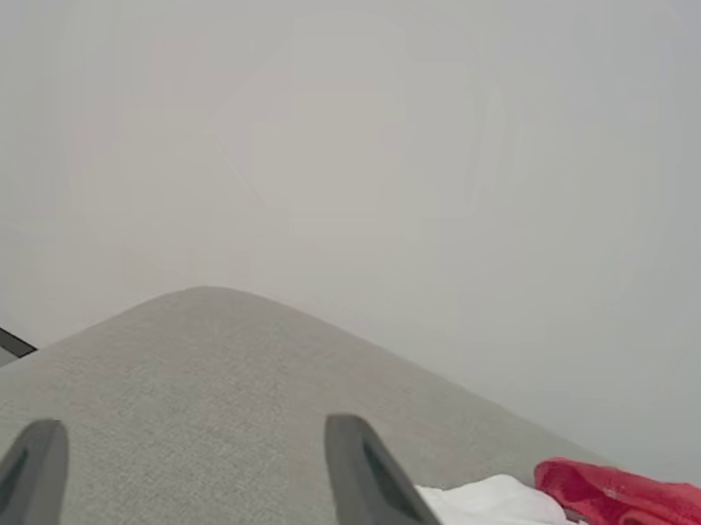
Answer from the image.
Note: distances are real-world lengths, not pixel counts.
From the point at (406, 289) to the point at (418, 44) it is 9.9 inches.
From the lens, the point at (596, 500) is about 14.7 inches away.
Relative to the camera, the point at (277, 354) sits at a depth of 18.8 inches.
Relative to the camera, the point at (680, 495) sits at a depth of 13.6 inches.
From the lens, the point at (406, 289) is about 30.4 inches away.
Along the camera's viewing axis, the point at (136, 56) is 31.7 inches out.
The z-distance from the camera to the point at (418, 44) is 28.5 inches.
